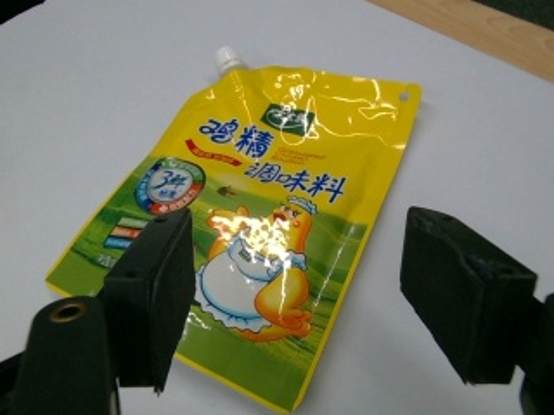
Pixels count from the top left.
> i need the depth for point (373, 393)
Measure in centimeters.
about 17.3 centimeters
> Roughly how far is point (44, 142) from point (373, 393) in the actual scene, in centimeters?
about 27.6 centimeters
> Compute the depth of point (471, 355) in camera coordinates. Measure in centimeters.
about 7.4 centimeters
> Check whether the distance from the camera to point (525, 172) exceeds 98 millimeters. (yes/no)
yes
